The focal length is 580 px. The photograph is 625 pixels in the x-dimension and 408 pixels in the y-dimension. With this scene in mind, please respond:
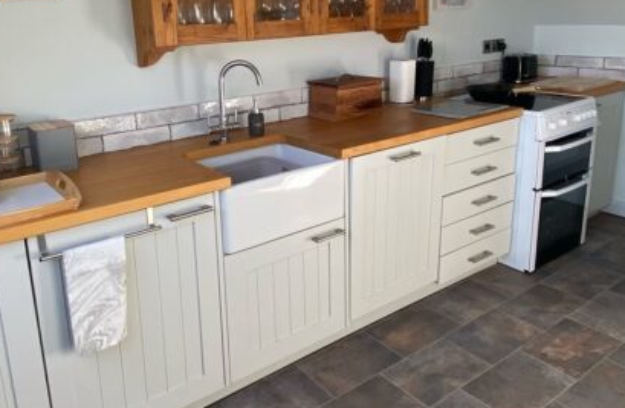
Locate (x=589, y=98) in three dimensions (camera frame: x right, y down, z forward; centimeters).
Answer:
(151, -58, 330)

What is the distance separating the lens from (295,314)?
7.50 ft

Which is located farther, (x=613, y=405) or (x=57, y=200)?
(x=613, y=405)

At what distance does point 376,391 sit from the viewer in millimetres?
2264

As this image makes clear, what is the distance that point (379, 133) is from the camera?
8.18ft

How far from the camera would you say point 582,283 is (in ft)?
10.3

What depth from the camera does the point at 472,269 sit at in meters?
3.11

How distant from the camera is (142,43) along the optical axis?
224 centimetres

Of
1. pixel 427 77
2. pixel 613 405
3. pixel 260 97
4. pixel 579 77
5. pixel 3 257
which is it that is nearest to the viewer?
pixel 3 257

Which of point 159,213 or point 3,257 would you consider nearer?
point 3,257

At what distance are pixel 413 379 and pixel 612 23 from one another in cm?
273

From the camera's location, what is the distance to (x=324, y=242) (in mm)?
2289

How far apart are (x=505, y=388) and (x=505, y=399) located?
7 cm

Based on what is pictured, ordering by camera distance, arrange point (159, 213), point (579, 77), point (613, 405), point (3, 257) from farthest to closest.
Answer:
point (579, 77), point (613, 405), point (159, 213), point (3, 257)

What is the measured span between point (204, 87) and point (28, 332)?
134 cm

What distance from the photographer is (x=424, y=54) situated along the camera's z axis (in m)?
3.35

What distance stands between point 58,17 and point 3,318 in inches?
46.1

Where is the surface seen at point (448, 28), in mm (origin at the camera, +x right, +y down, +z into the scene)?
(824, -1084, 3597)

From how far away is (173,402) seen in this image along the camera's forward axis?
199 centimetres

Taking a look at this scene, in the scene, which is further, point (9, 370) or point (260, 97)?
point (260, 97)

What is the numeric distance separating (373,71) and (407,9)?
0.39m

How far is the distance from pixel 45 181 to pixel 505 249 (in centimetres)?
241

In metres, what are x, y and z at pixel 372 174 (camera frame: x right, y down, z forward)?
(0.24, -0.12, 2.40)
